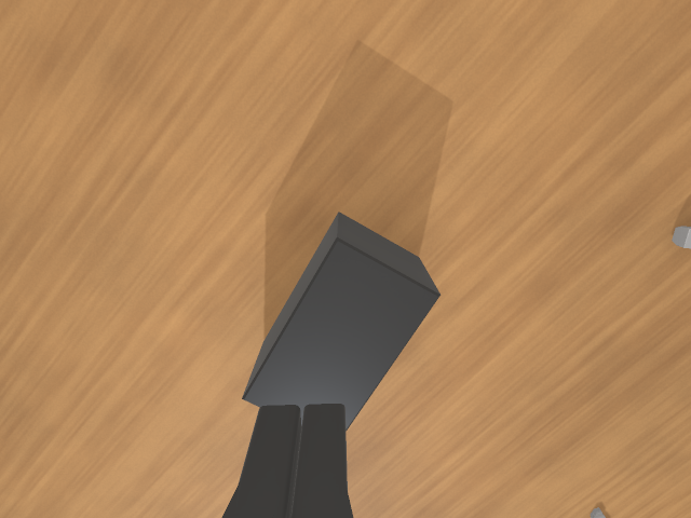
Along the gripper's pointing direction, would the box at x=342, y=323 lie beyond a 8 centimetres advance? no
Which way to the spot at x=21, y=195 from the tool tip, left or right? left
How far in the gripper's pointing direction does the spot at x=21, y=195 lie beyond the fingertips? Roughly is fine. roughly 9 centimetres
How does the arm need to move the fingertips, in the gripper frame, to reach the spot at x=84, y=225? Roughly is fine. 10 centimetres to the left, 3 centimetres up, 9 centimetres forward
According to the camera on the gripper, do we move up or down to point at the spot at x=21, y=195? up
